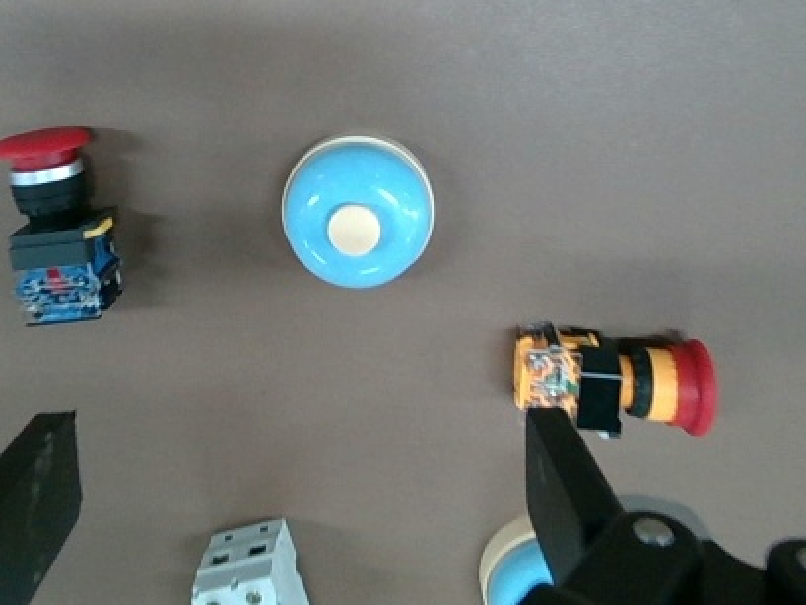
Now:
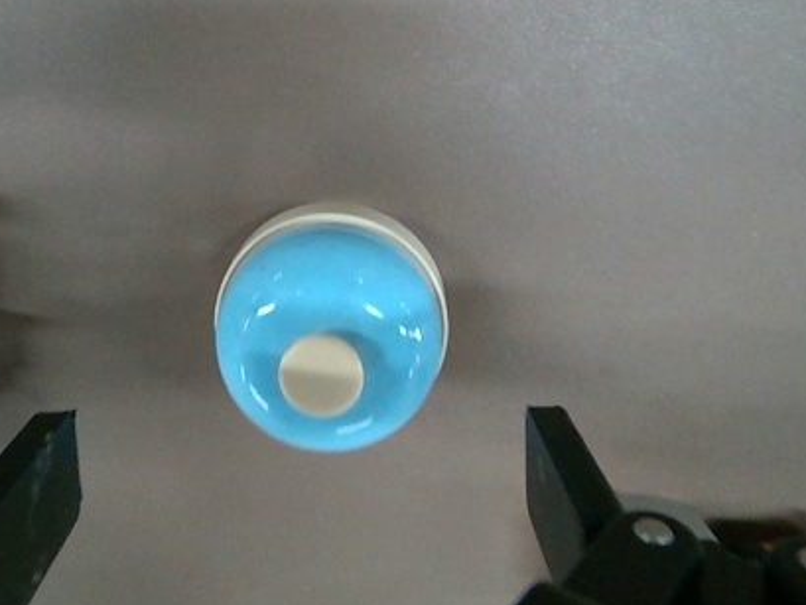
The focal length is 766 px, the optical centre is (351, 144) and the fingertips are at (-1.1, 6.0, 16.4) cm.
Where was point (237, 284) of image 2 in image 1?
[297, 182]
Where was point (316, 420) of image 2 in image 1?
[351, 259]
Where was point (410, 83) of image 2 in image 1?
[404, 53]
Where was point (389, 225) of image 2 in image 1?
[394, 144]
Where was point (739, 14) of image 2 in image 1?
[617, 0]
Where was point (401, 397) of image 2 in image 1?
[405, 247]
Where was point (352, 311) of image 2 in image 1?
[371, 192]
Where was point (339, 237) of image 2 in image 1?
[362, 149]
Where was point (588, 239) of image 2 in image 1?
[525, 151]
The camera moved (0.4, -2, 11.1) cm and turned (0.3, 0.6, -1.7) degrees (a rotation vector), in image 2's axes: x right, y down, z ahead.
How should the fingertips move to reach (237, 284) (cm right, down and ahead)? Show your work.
In image 1: (297, 182)
Lens distortion: small
Without the rotation = (297, 182) rotated by (-0.3, -0.6, 1.7) degrees = (288, 184)
Parallax in y = 184 - 284 = -100 px
Pixels from centre = 184 - 144 = 40 px
Depth = (focal length · move down - pixels from centre · move ahead) / parallax = (766 · (-2) - 40 · 11.1) / (-100) = (-1532 - 444) / (-100) = -1976 / (-100) = 19.8 cm
Right of the camera = (x - centre x) · depth / focal length = (237 - 351) · 19.8 / 766 = -2.9 cm
Down from the camera = (y - centre y) · depth / focal length = (284 - 144) · 19.8 / 766 = 3.6 cm
From the fingertips = (right, down, depth) - fingertips = (-2.9, 3.6, 19.8) - (-1.1, 6.0, 16.4) = (-1.8, -2.4, 3.4) cm
Between the fingers? no
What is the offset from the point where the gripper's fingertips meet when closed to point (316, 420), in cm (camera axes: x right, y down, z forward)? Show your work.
In image 1: (351, 259)
Lens distortion: small
Without the rotation = (351, 259) rotated by (-0.3, -0.6, 1.7) degrees = (340, 263)
Parallax in y = 263 - 420 = -157 px
Pixels from centre = 263 - 144 = 119 px
Depth = (focal length · move down - pixels from centre · move ahead) / parallax = (766 · (-2) - 119 · 11.1) / (-157) = (-1532 - 1320.9) / (-157) = -2852.9 / (-157) = 18.2 cm
Right of the camera = (x - centre x) · depth / focal length = (316 - 351) · 18.2 / 766 = -0.8 cm
Down from the camera = (y - centre y) · depth / focal length = (420 - 144) · 18.2 / 766 = 6.6 cm
From the fingertips = (right, down, depth) - fingertips = (-0.8, 6.6, 18.2) - (-1.1, 6.0, 16.4) = (0.3, 0.6, 1.8) cm
Between the fingers? no
